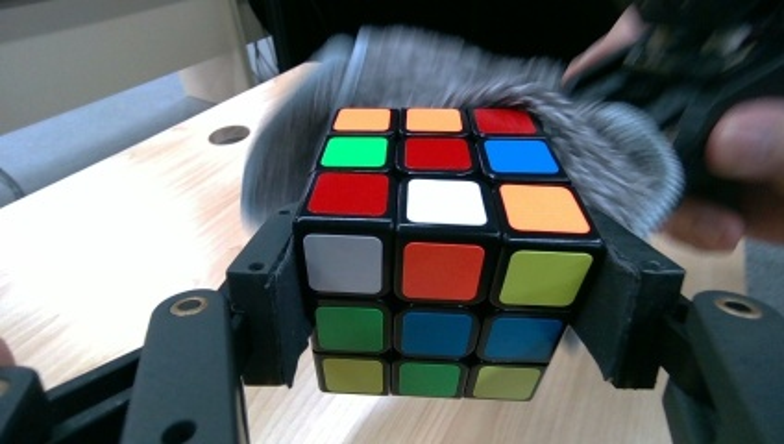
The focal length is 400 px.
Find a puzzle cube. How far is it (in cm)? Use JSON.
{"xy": [442, 269], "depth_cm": 8.2}
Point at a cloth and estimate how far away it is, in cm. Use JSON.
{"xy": [592, 139], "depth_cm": 14.5}
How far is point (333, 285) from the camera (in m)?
0.087
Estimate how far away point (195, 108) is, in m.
2.005
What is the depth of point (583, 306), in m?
0.085
